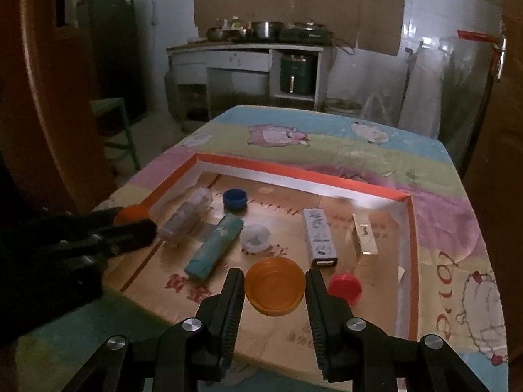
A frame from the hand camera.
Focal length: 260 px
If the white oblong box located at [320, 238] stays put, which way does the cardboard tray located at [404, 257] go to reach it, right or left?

left

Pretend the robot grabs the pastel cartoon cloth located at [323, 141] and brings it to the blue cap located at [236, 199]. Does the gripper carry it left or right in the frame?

left

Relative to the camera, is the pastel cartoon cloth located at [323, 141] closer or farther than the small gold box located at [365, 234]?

farther

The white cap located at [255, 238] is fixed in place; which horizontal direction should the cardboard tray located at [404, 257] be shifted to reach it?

left

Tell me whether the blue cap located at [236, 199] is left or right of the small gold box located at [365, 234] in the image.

left

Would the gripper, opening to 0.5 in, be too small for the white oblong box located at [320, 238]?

Yes.

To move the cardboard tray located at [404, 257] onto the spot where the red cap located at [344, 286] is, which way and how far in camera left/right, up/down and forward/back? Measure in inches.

3 left, 1 down and 1 back

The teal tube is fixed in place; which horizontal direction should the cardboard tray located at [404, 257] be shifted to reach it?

left

